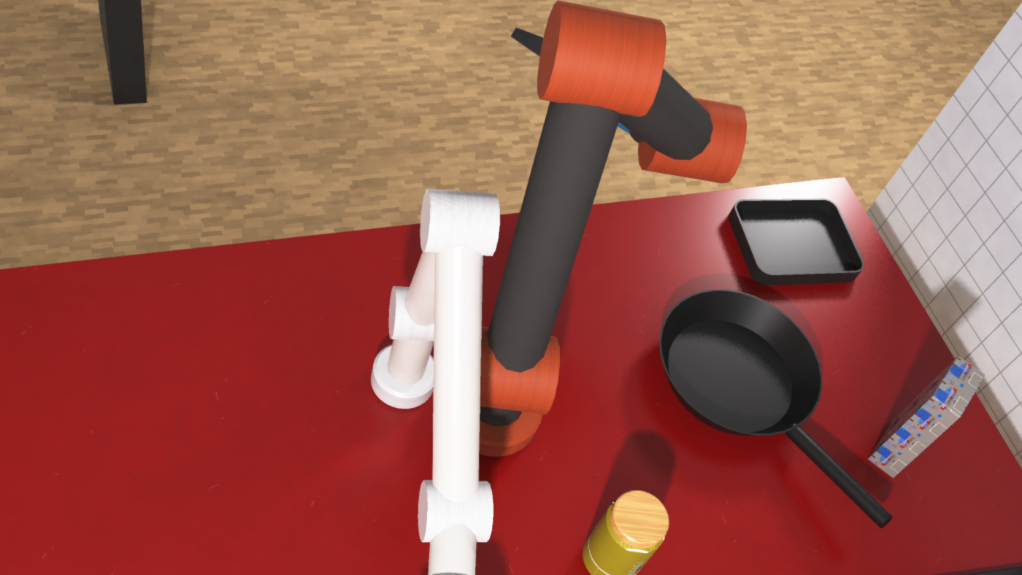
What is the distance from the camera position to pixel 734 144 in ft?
4.33

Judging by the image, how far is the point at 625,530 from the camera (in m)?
1.25

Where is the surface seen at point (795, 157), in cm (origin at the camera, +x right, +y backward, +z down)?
(80.9, -313.2, -37.1)

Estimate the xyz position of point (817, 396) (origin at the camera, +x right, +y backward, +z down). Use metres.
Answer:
(0.424, -1.525, 0.151)

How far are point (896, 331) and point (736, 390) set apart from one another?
0.32 meters

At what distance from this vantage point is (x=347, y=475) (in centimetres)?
134.8

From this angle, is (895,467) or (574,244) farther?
(895,467)

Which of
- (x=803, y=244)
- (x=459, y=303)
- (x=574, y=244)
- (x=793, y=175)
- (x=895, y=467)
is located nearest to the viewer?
(x=459, y=303)

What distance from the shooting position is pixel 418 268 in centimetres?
119.4

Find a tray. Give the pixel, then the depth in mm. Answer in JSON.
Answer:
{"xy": [795, 241], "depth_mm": 1750}

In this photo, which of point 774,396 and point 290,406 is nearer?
point 290,406

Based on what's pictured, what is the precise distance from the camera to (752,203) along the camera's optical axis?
1757 millimetres

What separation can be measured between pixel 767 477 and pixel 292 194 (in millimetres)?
1537

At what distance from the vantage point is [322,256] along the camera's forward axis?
1534mm

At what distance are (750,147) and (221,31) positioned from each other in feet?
4.88

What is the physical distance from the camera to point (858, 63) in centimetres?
345.9

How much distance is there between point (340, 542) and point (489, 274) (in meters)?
0.46

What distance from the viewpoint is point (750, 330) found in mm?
1620

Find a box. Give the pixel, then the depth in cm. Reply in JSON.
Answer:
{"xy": [927, 417], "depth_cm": 142.3}
